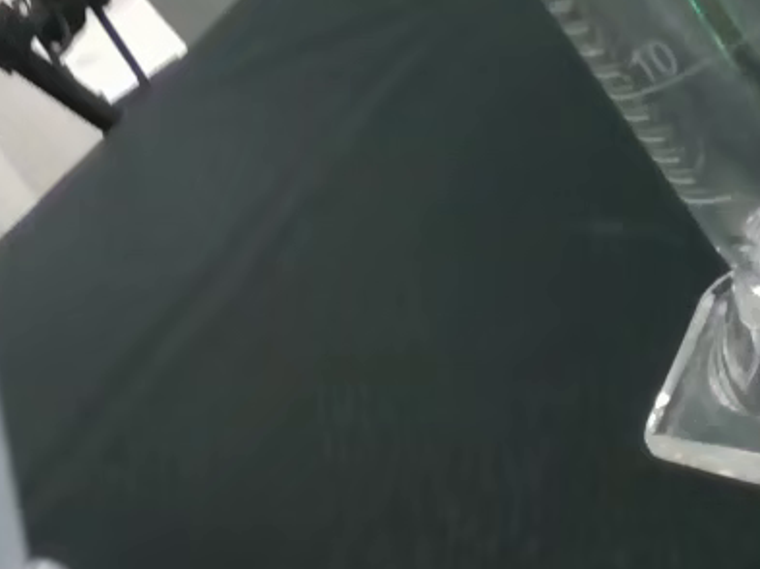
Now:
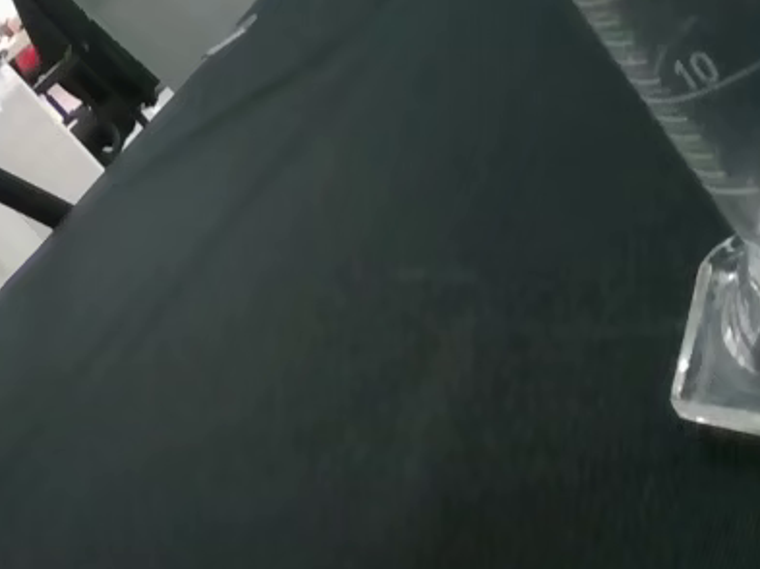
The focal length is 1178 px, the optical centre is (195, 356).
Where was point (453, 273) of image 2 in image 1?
[653, 230]
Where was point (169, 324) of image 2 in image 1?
[306, 241]
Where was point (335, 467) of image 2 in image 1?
[563, 388]
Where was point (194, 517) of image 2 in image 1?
[404, 419]
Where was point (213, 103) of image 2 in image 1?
[286, 27]
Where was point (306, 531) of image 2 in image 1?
[546, 439]
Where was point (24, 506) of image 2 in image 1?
[178, 394]
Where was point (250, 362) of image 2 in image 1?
[427, 287]
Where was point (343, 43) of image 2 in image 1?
out of view
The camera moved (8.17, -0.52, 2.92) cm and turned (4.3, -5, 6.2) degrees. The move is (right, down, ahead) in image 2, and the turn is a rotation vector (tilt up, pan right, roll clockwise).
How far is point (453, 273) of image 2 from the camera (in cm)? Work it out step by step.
Match in image 1: (653, 230)
Lens distortion: small
With the camera's turn undone = (653, 230) rotated by (-4.3, 5, -6.2) degrees = (760, 260)
Shift in x = 760 - 453 = 307 px
Pixels from centre = 760 - 195 = 565 px
Depth = (focal length · move right - pixels from centre · move ahead) / shift = (1178 · 8.17 - 565 · 2.92) / 307 = (9624.26 - 1649.8) / 307 = 7974.46 / 307 = 26.0 cm
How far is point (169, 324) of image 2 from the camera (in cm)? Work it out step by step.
Match in image 1: (306, 241)
Lens distortion: small
With the camera's turn undone = (306, 241) rotated by (-4.3, 5, -6.2) degrees = (401, 312)
Shift in x = 401 - 169 = 232 px
Pixels from centre = 401 - 195 = 206 px
Depth = (focal length · move right - pixels from centre · move ahead) / shift = (1178 · 8.17 - 206 · 2.92) / 232 = (9624.26 - 601.52) / 232 = 9022.74 / 232 = 38.9 cm
